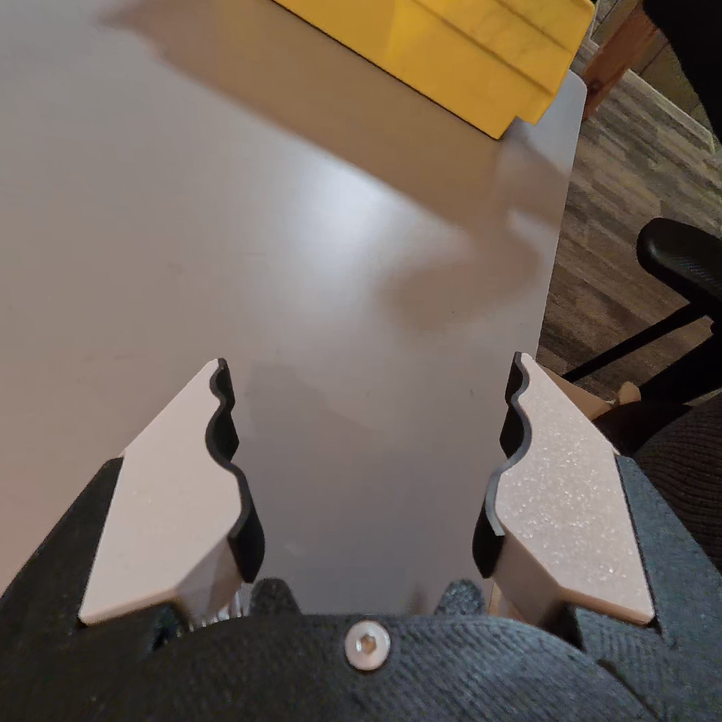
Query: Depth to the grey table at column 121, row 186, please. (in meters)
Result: 0.200 meters
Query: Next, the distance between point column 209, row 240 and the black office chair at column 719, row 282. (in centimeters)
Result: 40.0 centimeters
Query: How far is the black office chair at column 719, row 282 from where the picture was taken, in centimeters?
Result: 31.5 centimeters
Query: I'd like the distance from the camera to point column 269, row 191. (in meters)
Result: 0.233 meters
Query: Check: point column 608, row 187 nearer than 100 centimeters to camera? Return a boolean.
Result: False
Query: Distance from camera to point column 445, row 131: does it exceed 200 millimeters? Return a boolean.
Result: True
